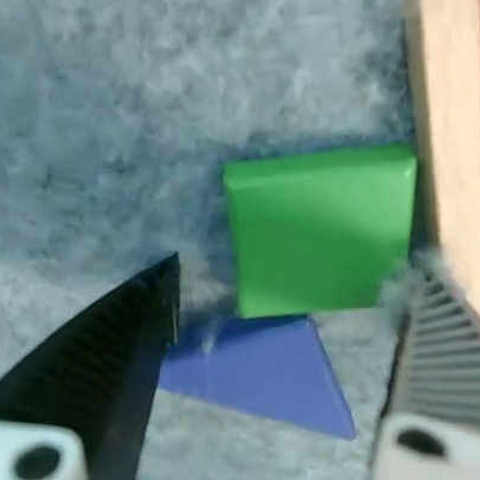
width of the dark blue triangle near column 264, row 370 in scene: 1.5 in.
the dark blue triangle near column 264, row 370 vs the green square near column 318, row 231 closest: The green square.
